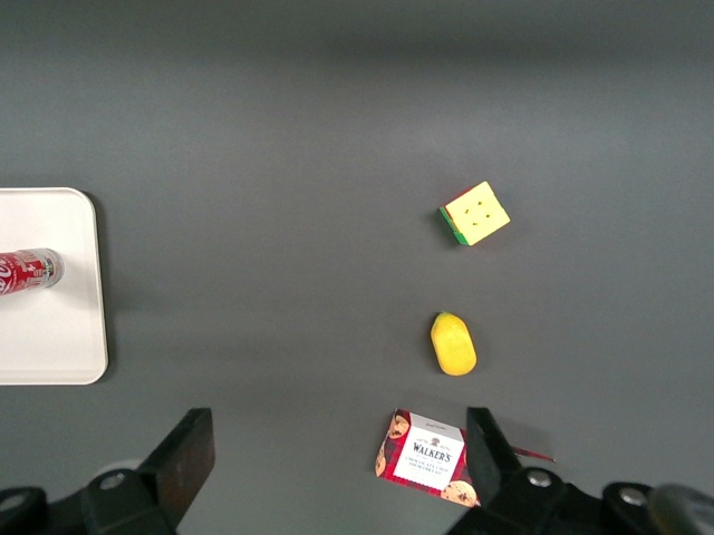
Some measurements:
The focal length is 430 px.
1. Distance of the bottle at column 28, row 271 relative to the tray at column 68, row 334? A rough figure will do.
Approx. 11 centimeters
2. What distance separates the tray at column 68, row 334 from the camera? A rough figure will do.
Approx. 59 centimeters
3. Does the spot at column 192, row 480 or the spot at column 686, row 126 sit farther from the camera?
The spot at column 686, row 126
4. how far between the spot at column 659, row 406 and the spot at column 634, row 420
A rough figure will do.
Approx. 4 centimeters
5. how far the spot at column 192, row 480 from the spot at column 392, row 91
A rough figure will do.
Approx. 52 centimeters
